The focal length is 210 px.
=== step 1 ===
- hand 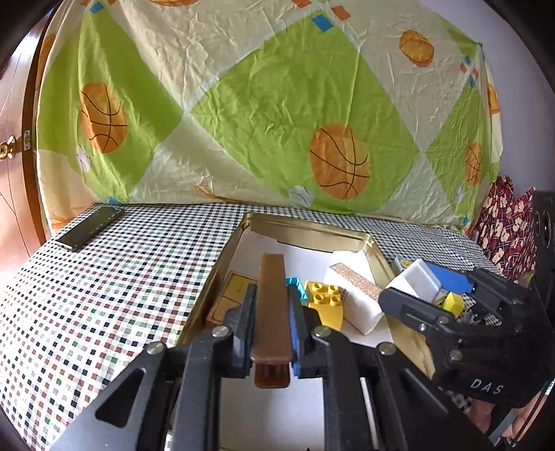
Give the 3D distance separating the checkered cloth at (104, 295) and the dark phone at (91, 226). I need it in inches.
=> I'd say 7.7 inches.
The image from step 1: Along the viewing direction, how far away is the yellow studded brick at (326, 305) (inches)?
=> It's about 6.9 inches away.
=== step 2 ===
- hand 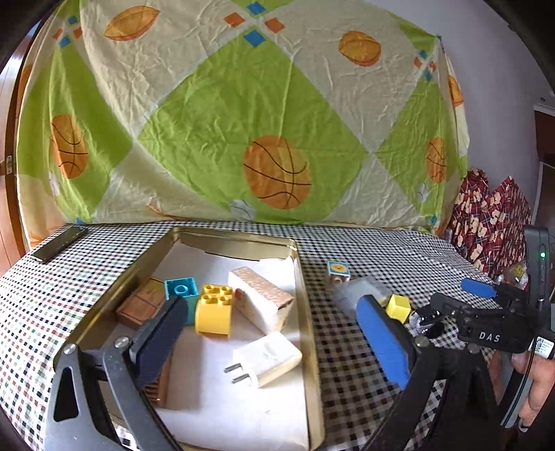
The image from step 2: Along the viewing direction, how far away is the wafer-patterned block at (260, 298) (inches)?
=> Maybe 7.8 inches.
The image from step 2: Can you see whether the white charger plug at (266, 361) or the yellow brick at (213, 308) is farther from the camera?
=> The farther one is the yellow brick.
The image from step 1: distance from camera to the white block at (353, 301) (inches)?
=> About 7.8 inches.
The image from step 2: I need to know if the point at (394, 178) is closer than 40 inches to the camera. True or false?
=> True.
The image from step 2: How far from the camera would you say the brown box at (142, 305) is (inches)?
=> Roughly 7.3 inches from the viewpoint.
